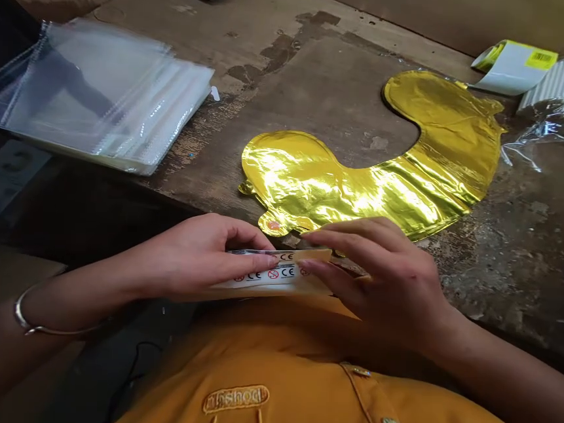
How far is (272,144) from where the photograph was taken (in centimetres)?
28.6

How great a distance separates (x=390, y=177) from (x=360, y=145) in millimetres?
78

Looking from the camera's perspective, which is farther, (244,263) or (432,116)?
(432,116)

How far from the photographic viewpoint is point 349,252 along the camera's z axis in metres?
0.146

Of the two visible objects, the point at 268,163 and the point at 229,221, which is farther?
the point at 268,163

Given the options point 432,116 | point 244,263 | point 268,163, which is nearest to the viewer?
point 244,263

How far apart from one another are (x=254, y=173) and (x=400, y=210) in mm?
201

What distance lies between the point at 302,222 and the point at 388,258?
0.126m

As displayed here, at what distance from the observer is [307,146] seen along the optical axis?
0.973 feet

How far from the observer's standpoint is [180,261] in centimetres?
12.4

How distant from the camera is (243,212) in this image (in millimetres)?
252

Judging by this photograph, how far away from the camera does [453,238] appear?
0.299 meters

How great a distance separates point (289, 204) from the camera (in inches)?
10.22

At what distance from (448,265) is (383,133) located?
0.262 m

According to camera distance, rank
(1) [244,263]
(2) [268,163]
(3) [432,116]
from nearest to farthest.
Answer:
(1) [244,263], (2) [268,163], (3) [432,116]

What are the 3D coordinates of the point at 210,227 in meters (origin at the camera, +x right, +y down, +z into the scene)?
(-0.054, 0.016, 0.150)

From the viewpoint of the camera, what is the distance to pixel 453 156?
33.7 cm

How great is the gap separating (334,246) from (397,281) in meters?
0.046

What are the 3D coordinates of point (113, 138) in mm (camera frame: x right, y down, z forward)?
(-182, -104, 214)

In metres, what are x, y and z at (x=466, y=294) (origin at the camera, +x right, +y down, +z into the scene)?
(0.232, 0.140, 0.275)

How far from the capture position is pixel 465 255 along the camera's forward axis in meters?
0.294

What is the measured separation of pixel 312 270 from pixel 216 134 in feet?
0.847
